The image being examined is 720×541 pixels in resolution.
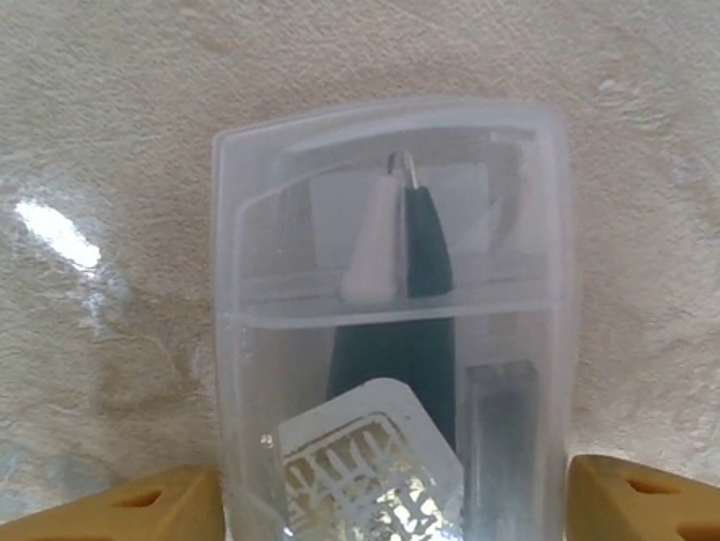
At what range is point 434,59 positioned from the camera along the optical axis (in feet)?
0.26

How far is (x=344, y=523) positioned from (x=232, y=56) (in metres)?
0.06

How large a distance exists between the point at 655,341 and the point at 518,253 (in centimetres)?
3.0

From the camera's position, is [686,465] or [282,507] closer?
[282,507]

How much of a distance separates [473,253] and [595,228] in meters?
0.02

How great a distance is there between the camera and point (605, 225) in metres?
0.09

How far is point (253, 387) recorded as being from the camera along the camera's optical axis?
0.08 meters

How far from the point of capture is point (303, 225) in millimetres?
81

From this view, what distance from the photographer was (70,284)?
88 millimetres

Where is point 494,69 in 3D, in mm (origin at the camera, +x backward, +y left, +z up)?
(-81, -17, 26)

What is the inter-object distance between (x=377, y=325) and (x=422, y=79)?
0.105 feet

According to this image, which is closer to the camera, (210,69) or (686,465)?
(210,69)

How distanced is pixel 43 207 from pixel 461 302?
0.06 metres

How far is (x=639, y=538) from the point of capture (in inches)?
2.62

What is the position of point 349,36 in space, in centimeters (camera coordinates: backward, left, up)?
(-7.9, 0.1, 2.9)

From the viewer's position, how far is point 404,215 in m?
0.08

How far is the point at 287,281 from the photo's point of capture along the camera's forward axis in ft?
0.27

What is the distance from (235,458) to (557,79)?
0.07 metres

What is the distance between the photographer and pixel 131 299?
0.291ft

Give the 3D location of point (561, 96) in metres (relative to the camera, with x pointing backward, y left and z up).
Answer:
(-0.083, -0.027, 0.023)
